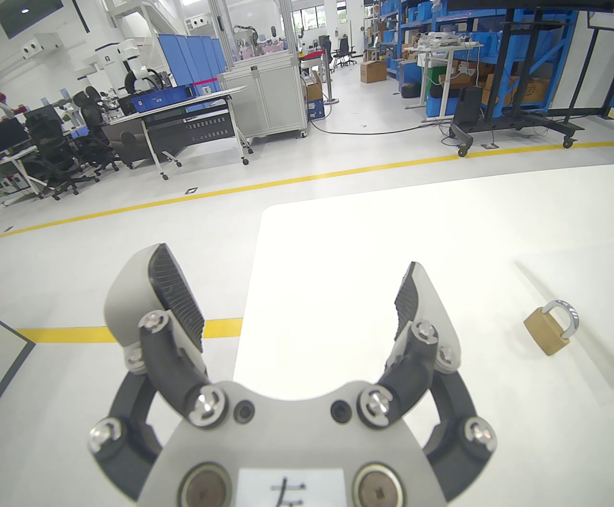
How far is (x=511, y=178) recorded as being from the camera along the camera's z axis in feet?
1.518

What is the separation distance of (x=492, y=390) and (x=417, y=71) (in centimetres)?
516.4

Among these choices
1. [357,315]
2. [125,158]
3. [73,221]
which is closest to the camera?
[357,315]

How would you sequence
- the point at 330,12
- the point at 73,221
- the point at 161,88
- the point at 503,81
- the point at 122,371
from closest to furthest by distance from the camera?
the point at 122,371, the point at 503,81, the point at 73,221, the point at 161,88, the point at 330,12

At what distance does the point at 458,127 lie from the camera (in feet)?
6.604

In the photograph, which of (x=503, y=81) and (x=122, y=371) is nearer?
(x=122, y=371)

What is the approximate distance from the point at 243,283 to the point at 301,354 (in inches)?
44.40

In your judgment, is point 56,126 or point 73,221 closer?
point 73,221

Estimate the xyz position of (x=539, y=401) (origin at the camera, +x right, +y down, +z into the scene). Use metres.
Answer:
(0.244, 0.150, 0.207)

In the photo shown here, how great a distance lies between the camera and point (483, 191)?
0.446 m

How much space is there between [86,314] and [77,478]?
3.071 feet

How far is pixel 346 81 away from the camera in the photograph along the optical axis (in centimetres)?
555.4

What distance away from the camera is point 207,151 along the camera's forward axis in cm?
332.5

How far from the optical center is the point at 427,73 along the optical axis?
2.986 metres

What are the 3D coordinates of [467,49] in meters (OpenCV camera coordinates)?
(1.767, -2.125, 2.182)

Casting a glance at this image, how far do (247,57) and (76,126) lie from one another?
3.049m

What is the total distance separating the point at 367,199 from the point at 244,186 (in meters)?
1.994

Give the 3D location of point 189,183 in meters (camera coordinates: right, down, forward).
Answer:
(-1.244, -0.803, 2.598)

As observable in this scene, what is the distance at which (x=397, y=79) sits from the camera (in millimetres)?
4862

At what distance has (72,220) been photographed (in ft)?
8.145

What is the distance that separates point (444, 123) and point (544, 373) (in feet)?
10.687

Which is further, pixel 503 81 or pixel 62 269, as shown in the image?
pixel 503 81

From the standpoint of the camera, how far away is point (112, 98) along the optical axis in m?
3.098
